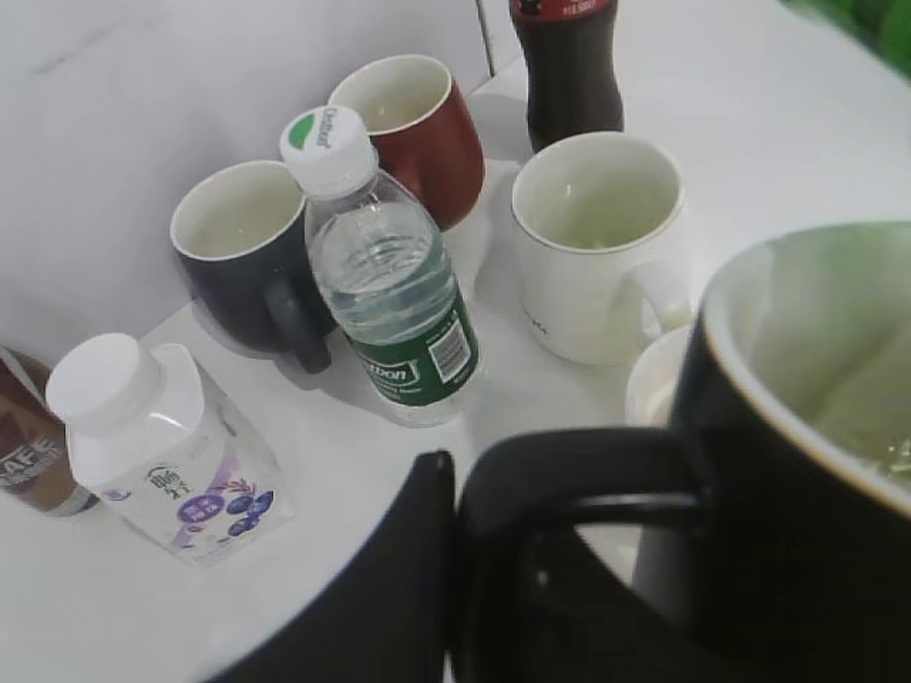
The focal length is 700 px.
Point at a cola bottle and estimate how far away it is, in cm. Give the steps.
Pixel: (567, 64)
Edges: (529, 75), (614, 71)
Apparent span = √((614 - 529)² + (75 - 71)²) = 85 px
Physical span ≈ 5.2 cm
Depth = focal length · physical span / apparent span = 700 · 5.2 / 85 = 42.8 cm
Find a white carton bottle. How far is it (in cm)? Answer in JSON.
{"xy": [157, 441], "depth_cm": 27.9}
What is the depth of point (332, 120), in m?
0.26
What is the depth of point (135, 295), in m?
0.44
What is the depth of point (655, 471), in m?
0.09
